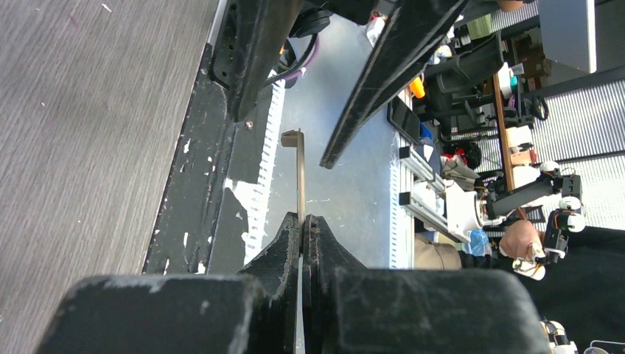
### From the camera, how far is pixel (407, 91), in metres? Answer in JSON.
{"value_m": 0.857}

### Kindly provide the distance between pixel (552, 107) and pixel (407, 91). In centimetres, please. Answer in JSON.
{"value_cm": 363.5}

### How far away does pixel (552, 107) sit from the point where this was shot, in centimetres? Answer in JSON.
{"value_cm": 351.2}

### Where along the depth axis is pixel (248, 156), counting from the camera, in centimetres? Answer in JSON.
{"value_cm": 38.8}

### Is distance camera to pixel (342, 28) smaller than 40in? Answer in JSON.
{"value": true}

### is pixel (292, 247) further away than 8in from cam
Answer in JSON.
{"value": false}

